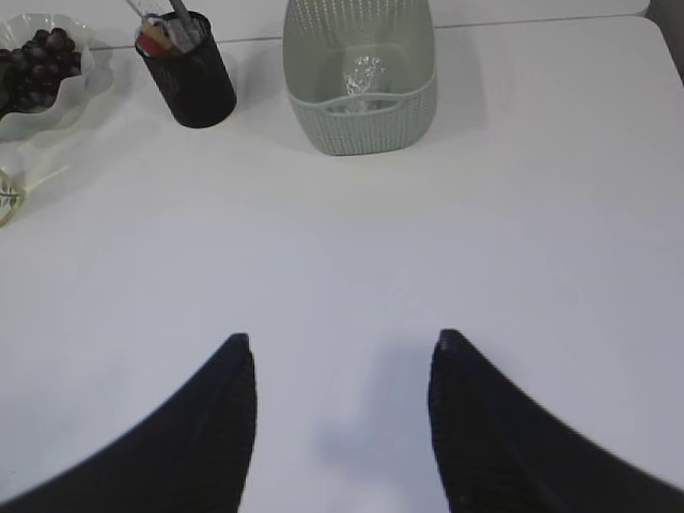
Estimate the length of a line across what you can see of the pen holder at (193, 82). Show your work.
Real span ~ 7.8 cm
Opposite edges: (160, 92), (222, 57)
Apparent span = sqrt((222 - 160)**2 + (92 - 57)**2) = 71 px
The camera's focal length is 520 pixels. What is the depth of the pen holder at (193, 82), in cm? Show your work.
Distance from the camera = focal length * real span / apparent span = 520 * 7.8 / 71 = 57.1 cm
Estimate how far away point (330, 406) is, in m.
0.432
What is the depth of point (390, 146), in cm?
56.1
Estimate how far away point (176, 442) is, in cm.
7.6
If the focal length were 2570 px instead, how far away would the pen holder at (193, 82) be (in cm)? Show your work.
Distance from the camera = focal length * real span / apparent span = 2570 * 7.8 / 71 = 282.3 cm
